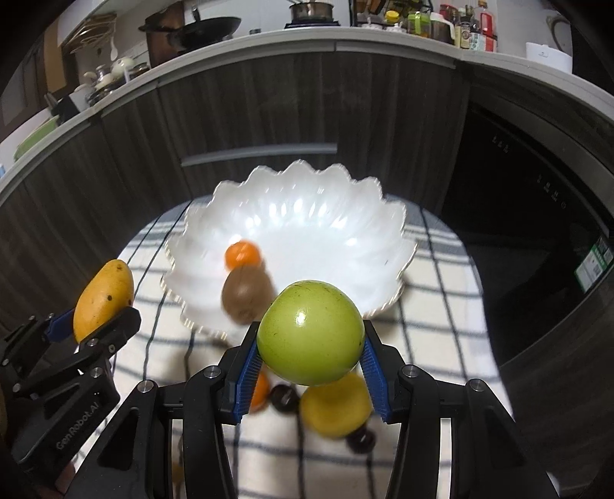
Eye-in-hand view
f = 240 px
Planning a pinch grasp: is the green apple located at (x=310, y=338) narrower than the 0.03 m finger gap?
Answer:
nope
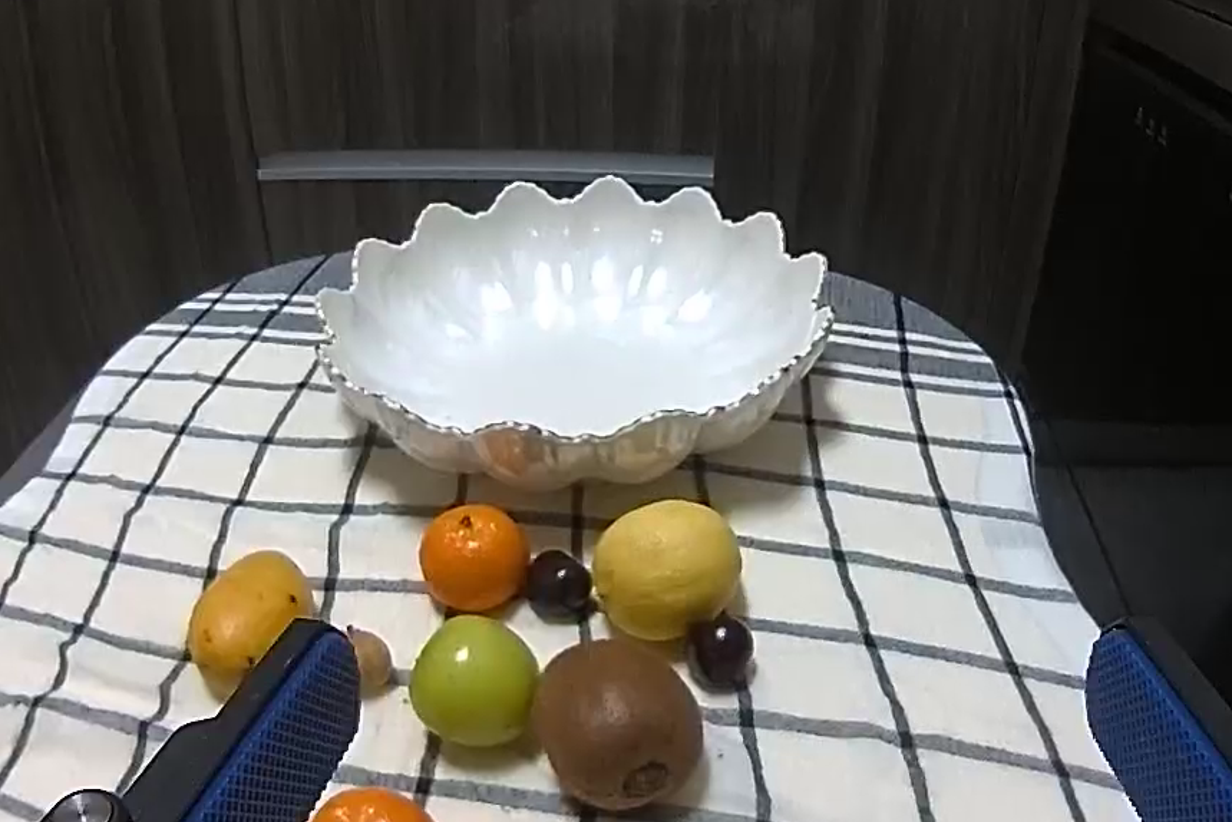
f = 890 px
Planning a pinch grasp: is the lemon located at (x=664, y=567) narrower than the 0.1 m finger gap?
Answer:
yep
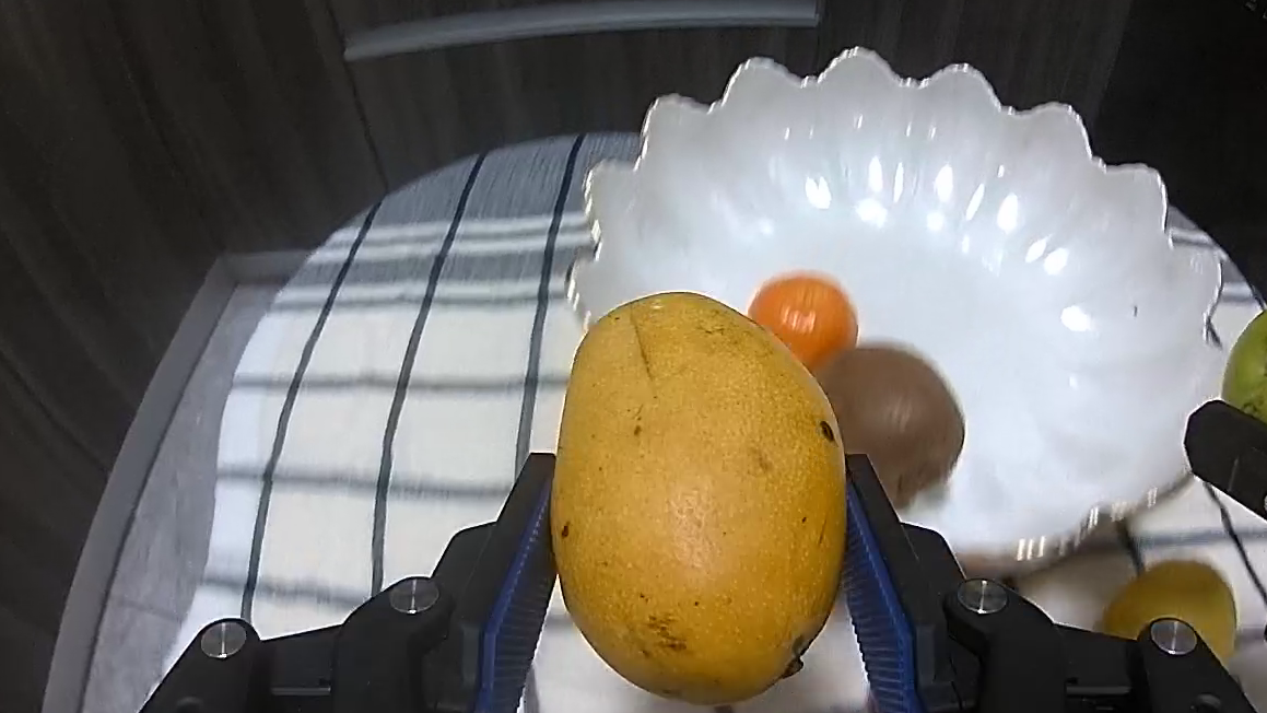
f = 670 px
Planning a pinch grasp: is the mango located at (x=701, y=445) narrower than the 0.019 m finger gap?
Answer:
nope
